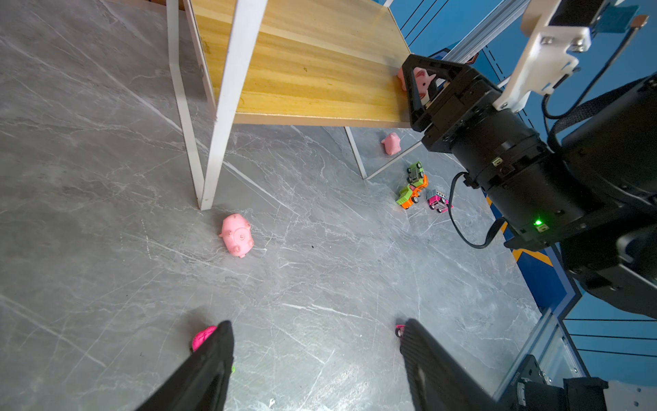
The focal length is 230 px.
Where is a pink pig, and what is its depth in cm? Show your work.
Location: (236, 228)
Edges: (227, 217), (247, 252)
Size in the image = sqrt((247 - 227)^2 + (252 - 217)^2) = 40 px
Physical size: about 4.4 cm
Depth = focal length * physical size / size in the image = 230 * 4.4 / 40 = 25.3 cm
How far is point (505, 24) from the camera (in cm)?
62.8
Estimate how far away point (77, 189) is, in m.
0.226
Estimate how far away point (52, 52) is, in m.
0.255
